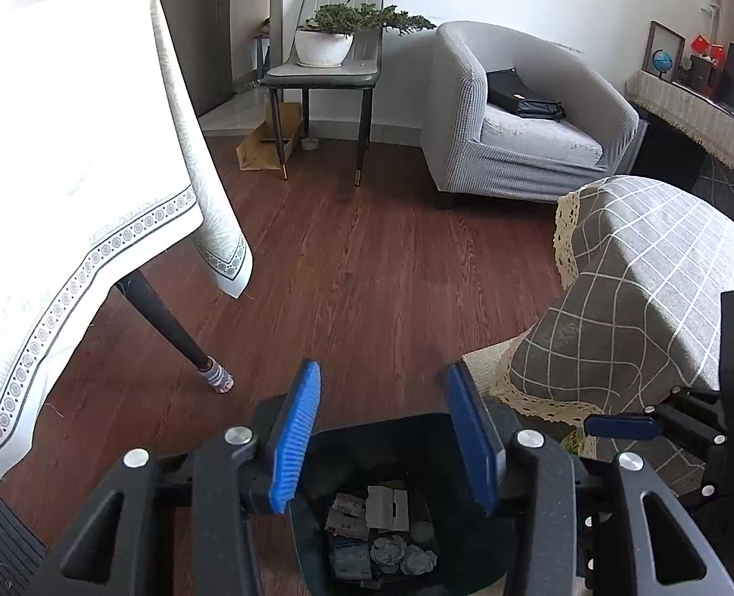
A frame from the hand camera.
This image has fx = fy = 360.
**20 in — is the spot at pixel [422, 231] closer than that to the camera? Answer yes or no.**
no

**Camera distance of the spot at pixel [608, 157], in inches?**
I'd say 37.9 in.

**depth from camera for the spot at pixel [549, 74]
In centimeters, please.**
It's about 109.7 cm away.

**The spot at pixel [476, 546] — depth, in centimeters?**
That's 37.4 cm.

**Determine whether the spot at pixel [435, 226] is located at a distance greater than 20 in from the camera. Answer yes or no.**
yes

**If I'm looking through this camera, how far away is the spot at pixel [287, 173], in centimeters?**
Approximately 137.0 cm.

